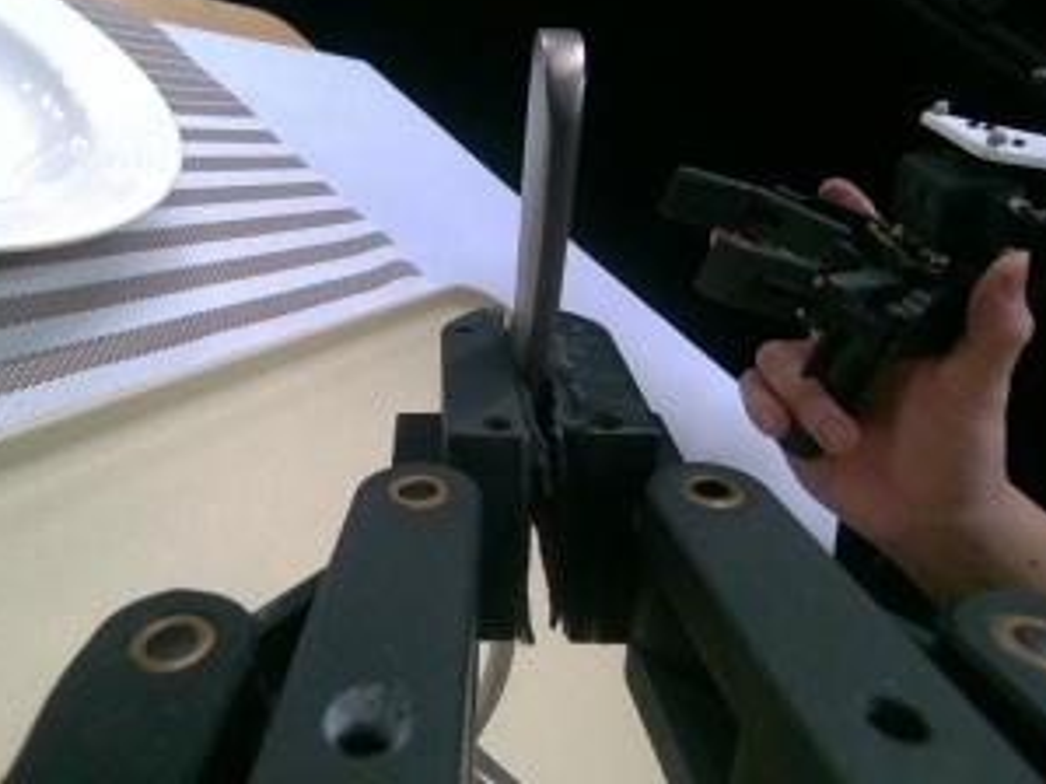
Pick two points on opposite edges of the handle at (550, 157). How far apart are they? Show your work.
Real size ≈ 4.1 cm
Opposite edges: (529, 386), (562, 30)
Size in pixels = sqrt((562 - 529)^2 + (386 - 30)^2) = 358 px
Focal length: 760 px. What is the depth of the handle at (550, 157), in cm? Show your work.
Distance from the camera = focal length * real size / size in pixels = 760 * 4.1 / 358 = 8.7 cm
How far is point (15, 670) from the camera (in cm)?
15.3
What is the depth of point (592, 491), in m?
0.082
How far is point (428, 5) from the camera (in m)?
1.310
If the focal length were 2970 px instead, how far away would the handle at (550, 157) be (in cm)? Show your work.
Distance from the camera = focal length * real size / size in pixels = 2970 * 4.1 / 358 = 34.0 cm
